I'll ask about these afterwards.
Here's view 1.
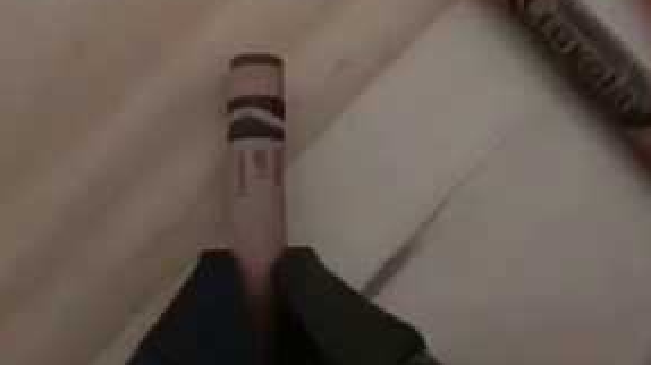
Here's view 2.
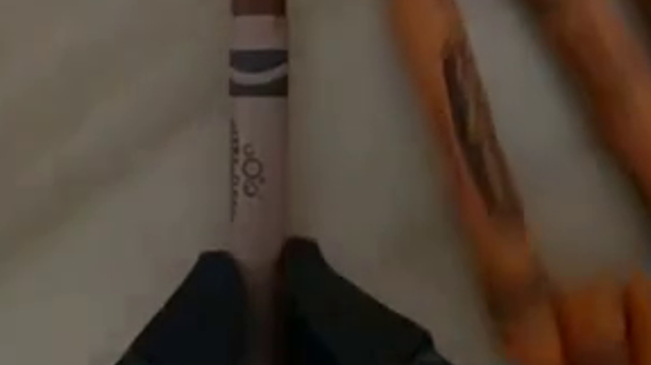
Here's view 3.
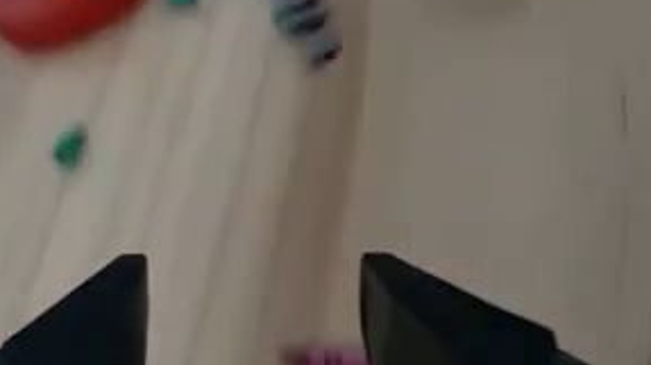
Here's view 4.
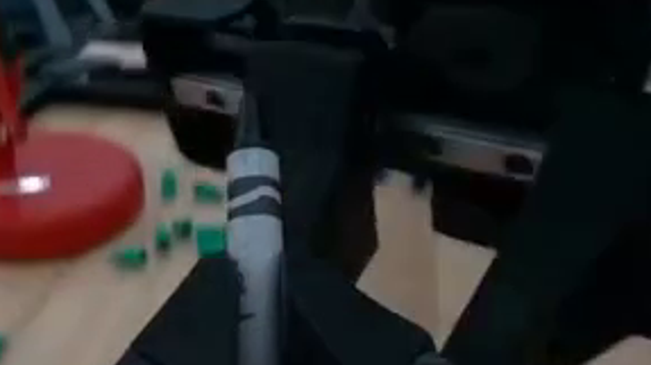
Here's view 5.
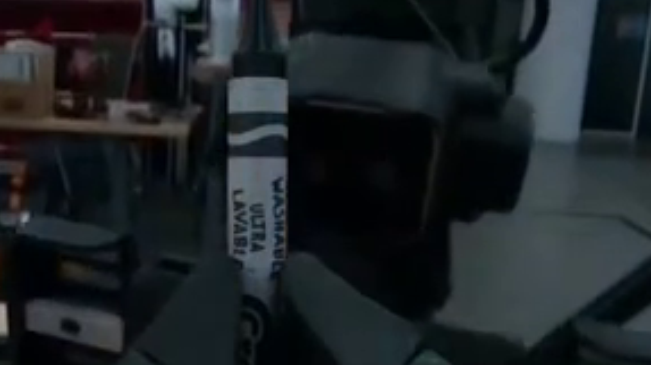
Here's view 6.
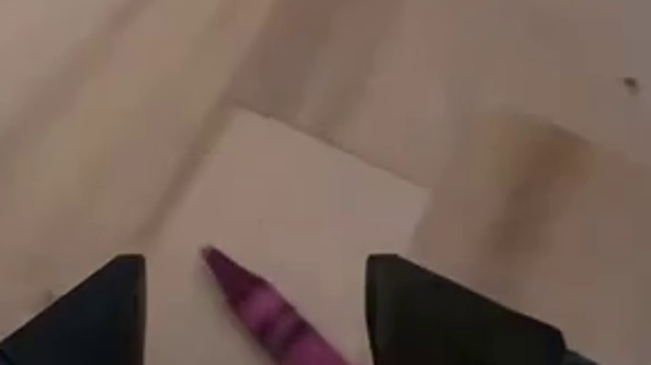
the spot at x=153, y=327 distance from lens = 5.1 in
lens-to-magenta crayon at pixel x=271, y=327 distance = 5.2 in
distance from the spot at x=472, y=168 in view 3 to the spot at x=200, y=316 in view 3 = 4.6 in
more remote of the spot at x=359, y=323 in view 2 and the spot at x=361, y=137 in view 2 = the spot at x=361, y=137 in view 2
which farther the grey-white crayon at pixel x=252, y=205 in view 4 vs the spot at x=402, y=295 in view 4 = the spot at x=402, y=295 in view 4
